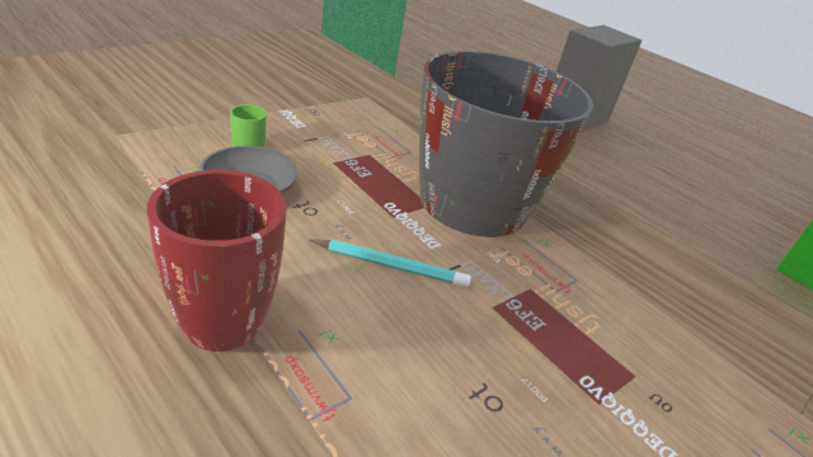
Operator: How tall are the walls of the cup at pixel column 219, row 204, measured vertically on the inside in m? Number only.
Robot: 0.096
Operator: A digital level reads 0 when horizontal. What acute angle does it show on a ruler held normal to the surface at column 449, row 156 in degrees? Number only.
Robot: 9
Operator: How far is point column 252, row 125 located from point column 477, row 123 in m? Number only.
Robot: 0.235
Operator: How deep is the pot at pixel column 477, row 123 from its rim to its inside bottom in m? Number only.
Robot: 0.132
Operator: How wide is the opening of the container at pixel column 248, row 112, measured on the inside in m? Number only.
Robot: 0.032
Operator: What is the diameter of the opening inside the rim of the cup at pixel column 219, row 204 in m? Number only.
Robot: 0.071
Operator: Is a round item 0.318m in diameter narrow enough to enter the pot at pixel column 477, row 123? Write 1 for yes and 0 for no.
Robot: 0
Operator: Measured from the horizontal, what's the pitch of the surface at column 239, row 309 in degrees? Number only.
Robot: 83
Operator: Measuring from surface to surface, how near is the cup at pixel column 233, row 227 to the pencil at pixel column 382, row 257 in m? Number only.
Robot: 0.080
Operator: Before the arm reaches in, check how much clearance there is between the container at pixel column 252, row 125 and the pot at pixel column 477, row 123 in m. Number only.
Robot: 0.158
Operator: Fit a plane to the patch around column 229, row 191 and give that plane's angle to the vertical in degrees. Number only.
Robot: 1
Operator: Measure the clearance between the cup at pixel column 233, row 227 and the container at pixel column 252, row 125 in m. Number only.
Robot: 0.190
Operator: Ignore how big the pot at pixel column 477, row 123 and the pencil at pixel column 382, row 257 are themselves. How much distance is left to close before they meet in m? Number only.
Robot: 0.067
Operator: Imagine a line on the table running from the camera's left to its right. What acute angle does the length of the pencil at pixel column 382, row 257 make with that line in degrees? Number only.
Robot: 11
